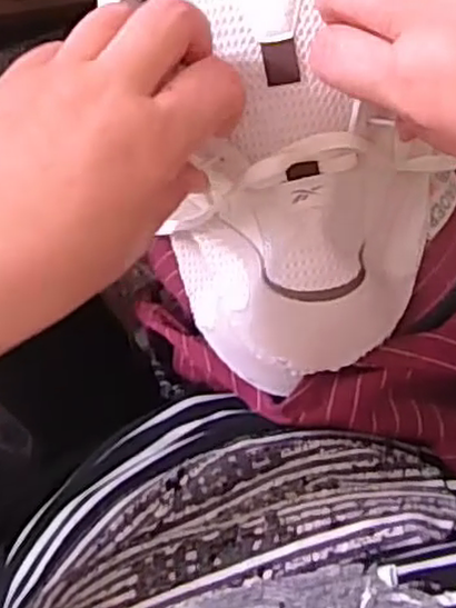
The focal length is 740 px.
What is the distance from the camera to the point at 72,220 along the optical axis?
251 mm

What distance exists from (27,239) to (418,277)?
0.208 meters

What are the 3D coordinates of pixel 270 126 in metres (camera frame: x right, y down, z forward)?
(0.019, -0.081, 0.330)

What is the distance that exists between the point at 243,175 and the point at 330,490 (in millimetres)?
147

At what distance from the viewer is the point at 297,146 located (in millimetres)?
331

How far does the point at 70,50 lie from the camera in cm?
27.6

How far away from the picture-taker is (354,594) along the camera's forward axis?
25.5cm

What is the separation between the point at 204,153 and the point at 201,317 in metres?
0.110

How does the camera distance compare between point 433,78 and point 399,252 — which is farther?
point 399,252

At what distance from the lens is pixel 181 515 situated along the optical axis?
35.6 centimetres

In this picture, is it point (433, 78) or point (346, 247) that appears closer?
point (433, 78)

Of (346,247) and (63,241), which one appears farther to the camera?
(346,247)

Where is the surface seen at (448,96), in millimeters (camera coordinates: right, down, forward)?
(74, -70, 238)

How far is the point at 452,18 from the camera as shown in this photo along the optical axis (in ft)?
0.770

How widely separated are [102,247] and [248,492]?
150 millimetres

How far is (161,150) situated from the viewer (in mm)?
265

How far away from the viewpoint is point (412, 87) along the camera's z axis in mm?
246

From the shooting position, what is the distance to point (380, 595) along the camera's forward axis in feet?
0.823

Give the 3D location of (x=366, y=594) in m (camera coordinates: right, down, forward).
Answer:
(0.046, 0.095, 0.253)

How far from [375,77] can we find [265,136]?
0.084 m
